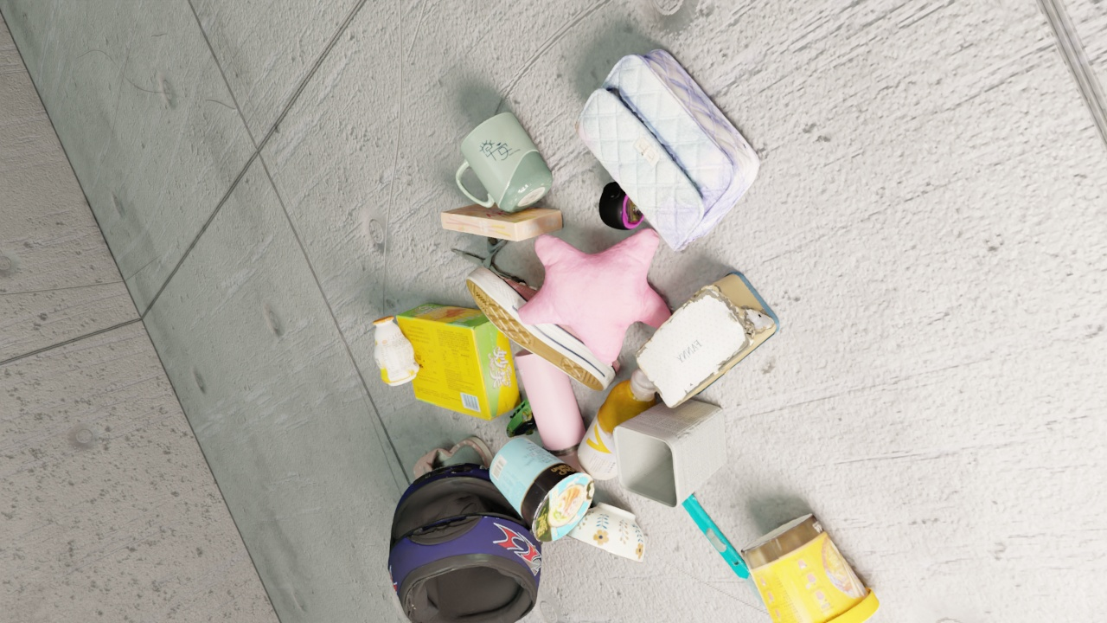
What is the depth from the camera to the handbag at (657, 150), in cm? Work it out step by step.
Opposite edges: (608, 73), (728, 211)
True size across the view ≈ 19.6 cm
Apparent size = √((728 − 608)² + (211 − 73)²) = 183 px
Focal length ≈ 790 px
Depth = focal length × true size ÷ apparent size = 790 × 19.6 ÷ 183 = 84.6 cm
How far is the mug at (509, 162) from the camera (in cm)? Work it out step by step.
Opposite edges: (475, 127), (529, 206)
True size across the view ≈ 12.5 cm
Apparent size = √((529 − 475)² + (206 − 127)²) = 96 px
Depth = focal length × true size ÷ apparent size = 790 × 12.5 ÷ 96 = 102.9 cm
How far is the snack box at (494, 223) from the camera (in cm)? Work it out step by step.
Opposite edges: (440, 220), (563, 225)
True size across the view ≈ 16.6 cm
Apparent size = √((563 − 440)² + (225 − 220)²) = 123 px
Depth = focal length × true size ÷ apparent size = 790 × 16.6 ÷ 123 = 106.6 cm
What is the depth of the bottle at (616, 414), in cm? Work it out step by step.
Opposite edges: (644, 373), (590, 475)
True size across the view ≈ 15.1 cm
Apparent size = √((644 − 590)² + (475 − 373)²) = 115 px
Depth = focal length × true size ÷ apparent size = 790 × 15.1 ÷ 115 = 103.7 cm
